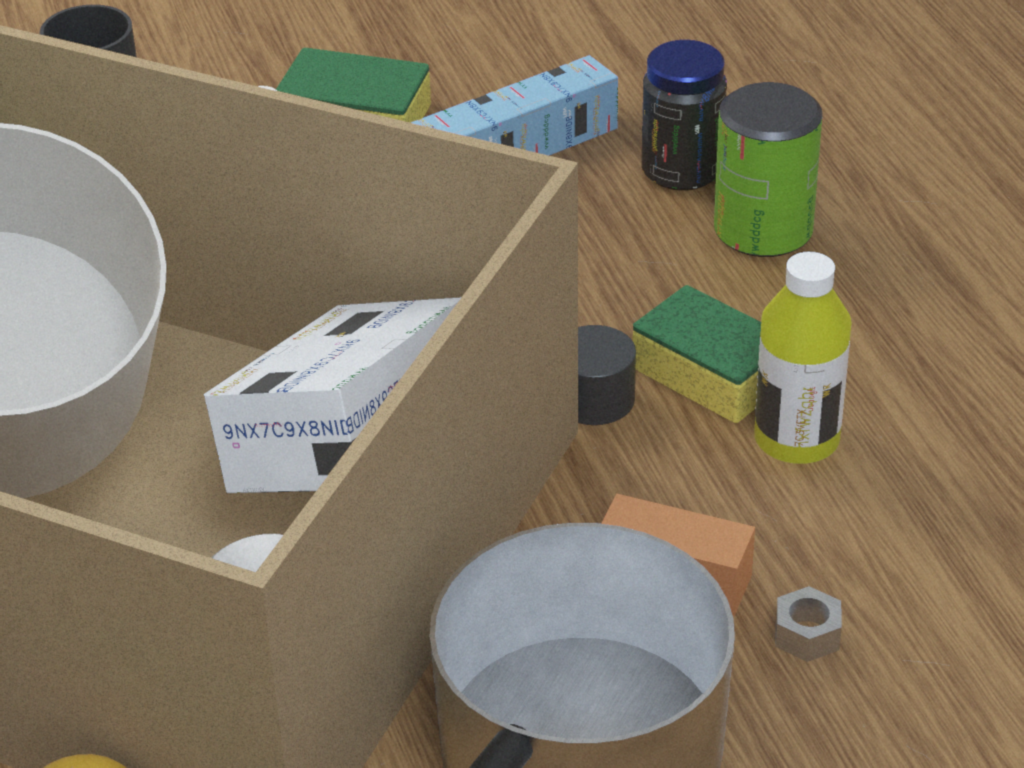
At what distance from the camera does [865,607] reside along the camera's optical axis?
143.4 cm

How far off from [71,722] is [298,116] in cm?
42.2

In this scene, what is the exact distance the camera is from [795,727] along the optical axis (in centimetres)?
136.0

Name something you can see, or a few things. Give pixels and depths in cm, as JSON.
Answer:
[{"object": "bottle", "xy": [802, 364], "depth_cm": 148.2}, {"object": "can", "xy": [767, 168], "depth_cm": 165.5}]

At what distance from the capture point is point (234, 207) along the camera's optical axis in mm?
1559

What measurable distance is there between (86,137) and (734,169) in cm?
45.9

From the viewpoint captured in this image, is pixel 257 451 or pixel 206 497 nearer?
pixel 257 451

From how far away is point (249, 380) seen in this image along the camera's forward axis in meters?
1.392

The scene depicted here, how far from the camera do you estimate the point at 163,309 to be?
1652 millimetres

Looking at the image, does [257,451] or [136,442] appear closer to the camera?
[257,451]

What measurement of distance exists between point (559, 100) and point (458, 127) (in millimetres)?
86

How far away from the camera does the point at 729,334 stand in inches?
62.14

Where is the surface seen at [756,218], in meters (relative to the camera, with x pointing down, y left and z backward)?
(-0.120, -0.178, -1.685)

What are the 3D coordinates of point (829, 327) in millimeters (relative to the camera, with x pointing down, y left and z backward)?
(-36, -202, -1473)

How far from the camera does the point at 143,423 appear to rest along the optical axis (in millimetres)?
1575

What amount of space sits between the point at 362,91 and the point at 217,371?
1.033 feet

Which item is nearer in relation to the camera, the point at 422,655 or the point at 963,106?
the point at 422,655

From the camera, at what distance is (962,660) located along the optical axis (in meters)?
1.398
